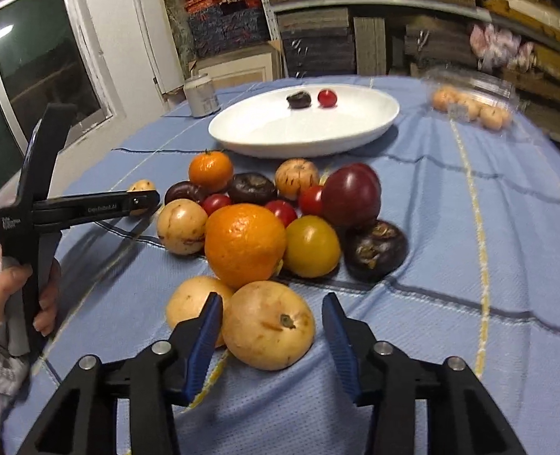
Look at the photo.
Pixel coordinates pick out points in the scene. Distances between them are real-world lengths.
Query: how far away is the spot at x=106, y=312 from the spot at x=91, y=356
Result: approximately 142 millimeters
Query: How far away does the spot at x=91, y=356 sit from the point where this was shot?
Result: approximately 60 millimeters
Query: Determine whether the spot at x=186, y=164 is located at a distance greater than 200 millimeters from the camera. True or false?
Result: true
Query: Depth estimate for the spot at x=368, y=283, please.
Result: approximately 155 millimeters
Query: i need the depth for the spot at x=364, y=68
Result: approximately 1118 millimeters
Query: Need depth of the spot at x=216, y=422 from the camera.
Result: approximately 104 millimeters
